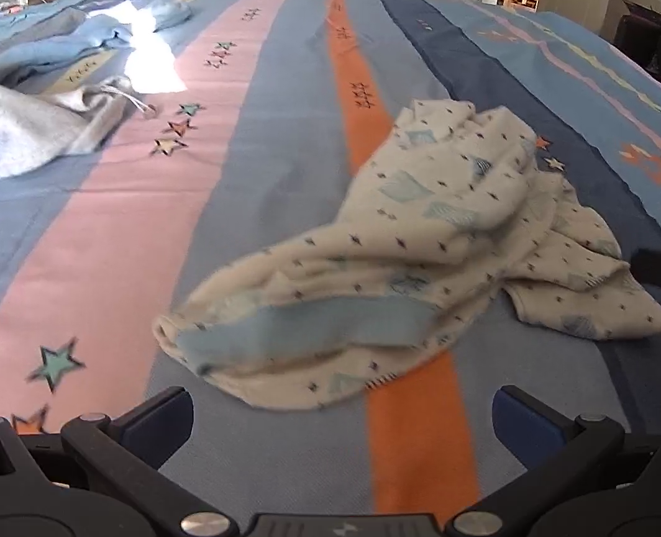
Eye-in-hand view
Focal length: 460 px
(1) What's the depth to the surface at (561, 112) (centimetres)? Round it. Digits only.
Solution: 58
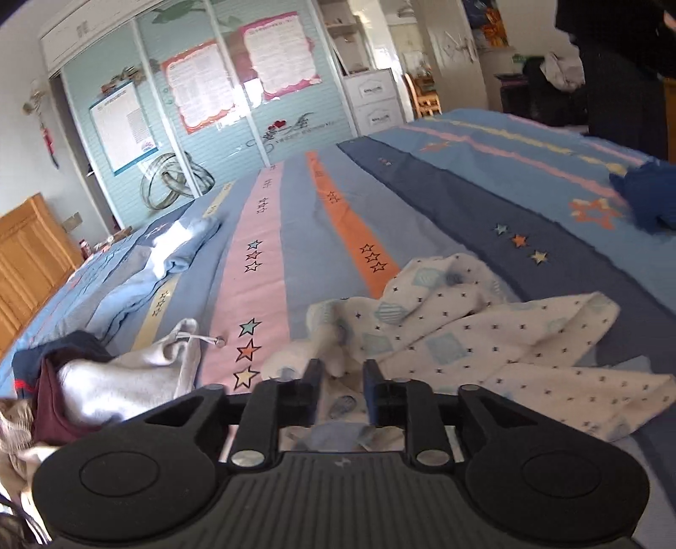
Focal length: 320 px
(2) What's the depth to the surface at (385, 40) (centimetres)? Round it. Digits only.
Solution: 242
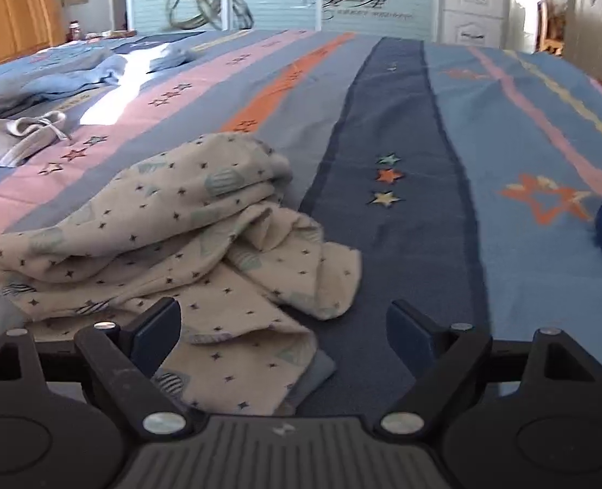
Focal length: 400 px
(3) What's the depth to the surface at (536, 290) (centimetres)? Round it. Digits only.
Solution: 26
